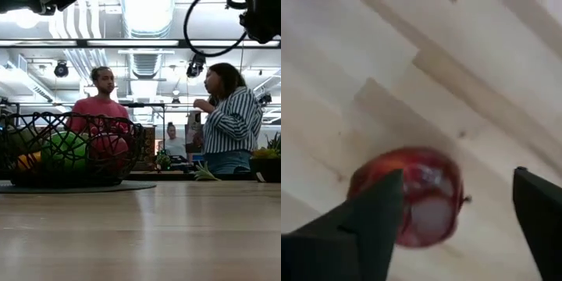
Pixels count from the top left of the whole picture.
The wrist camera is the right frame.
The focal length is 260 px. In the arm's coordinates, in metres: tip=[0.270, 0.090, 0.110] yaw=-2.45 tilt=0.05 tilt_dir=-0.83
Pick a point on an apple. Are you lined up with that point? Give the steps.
Apple: at (409, 194)
Spot straight below the gripper: (451, 118)
Error right in the image ≈ -0.030 m
Error up in the image ≈ -0.036 m
Image right, in the arm's axes = (cos(yaw), sin(yaw)) = (cos(-2.45), sin(-2.45)) = (-0.770, -0.638)
Image up, in the arm's axes = (-sin(yaw), cos(yaw)) = (0.638, -0.770)
Move = error right × image right + error up × image up = -0.030 × (-0.770, -0.638) + (-0.036) × (0.638, -0.770) = (0.000, 0.047) m
Target = tip + move = (0.270, 0.090) + (0.000, 0.047) = (0.270, 0.137) m
Distance to move = √(0.000² + 0.047²) = 0.047 m
Lined up (within 0.02 m)? 0.047 ≥ 0.02, so no
